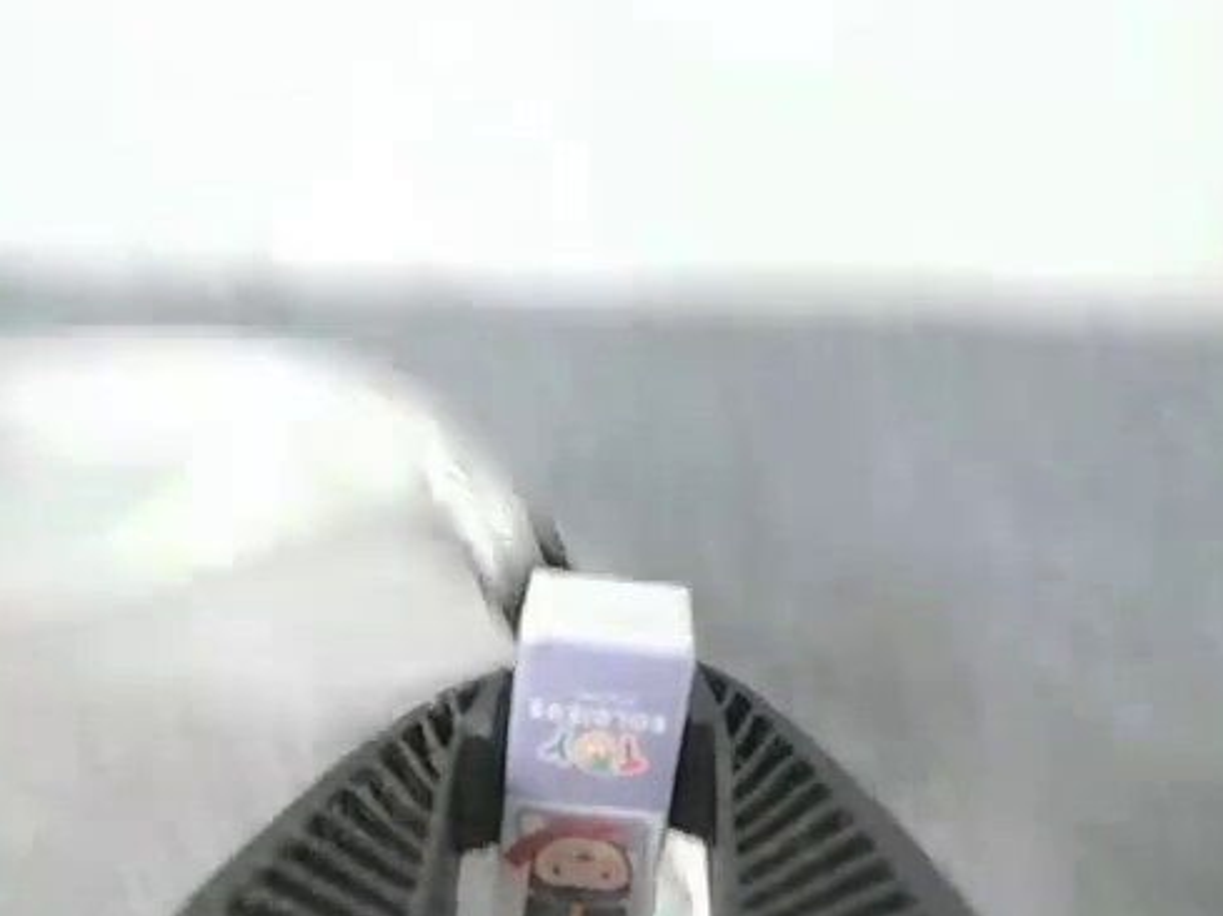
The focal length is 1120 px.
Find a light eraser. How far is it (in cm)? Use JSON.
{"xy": [601, 687], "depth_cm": 11.5}
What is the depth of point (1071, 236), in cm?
45.5
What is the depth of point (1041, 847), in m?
0.323
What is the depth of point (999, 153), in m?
0.437
